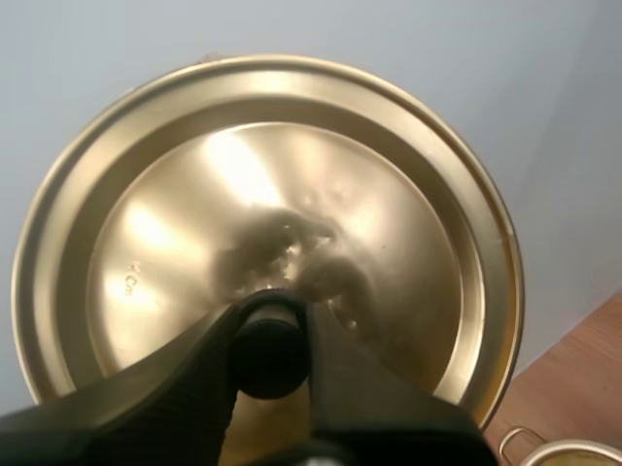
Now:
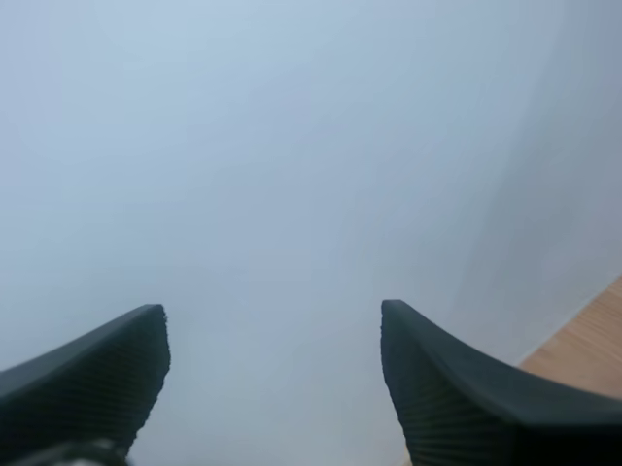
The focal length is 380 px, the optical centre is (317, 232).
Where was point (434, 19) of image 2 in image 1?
[456, 59]
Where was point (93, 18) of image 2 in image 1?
[161, 71]
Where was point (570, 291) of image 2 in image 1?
[576, 300]
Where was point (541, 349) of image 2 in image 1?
[548, 355]
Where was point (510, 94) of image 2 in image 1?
[523, 122]
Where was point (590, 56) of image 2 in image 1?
[597, 86]
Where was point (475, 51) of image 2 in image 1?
[492, 86]
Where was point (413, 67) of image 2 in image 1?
[436, 101]
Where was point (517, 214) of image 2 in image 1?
[527, 229]
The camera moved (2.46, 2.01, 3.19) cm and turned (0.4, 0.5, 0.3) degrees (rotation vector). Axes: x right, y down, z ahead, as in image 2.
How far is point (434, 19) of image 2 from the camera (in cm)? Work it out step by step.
Match in image 1: (456, 59)
Lens distortion: small
With the camera's turn undone = (456, 59) rotated by (-0.4, -0.5, -0.3) degrees = (451, 62)
Parallax in y = 62 - 19 = 43 px
Pixels from centre = 62 - 232 = -170 px
Depth = (focal length * move down - pixels from centre * move ahead) / parallax = (380 * 2.01 - (-170) * 3.19) / 43 = (763.8 - (-542.3)) / 43 = 1306.1 / 43 = 30.4 cm
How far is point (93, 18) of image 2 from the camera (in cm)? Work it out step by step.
Match in image 1: (161, 71)
Lens distortion: small
With the camera's turn undone = (161, 71) rotated by (-0.4, -0.5, -0.3) degrees = (157, 74)
Parallax in x = 157 - 93 = 64 px
Pixels from centre = 157 - 317 = -160 px
Depth = (focal length * move right - pixels from centre * move ahead) / parallax = (380 * 2.46 - (-160) * 3.19) / 64 = (934.8 - (-510.4)) / 64 = 1445.2 / 64 = 22.6 cm
